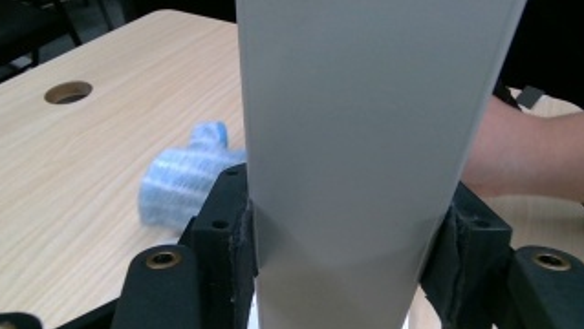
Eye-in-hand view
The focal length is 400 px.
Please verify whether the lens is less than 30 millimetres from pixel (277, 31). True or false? False
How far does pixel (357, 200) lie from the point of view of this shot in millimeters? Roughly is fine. Looks like 80 millimetres.
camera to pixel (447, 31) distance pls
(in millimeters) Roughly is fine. Roughly 60 millimetres.
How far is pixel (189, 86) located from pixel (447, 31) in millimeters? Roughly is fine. The distance is about 420 millimetres.
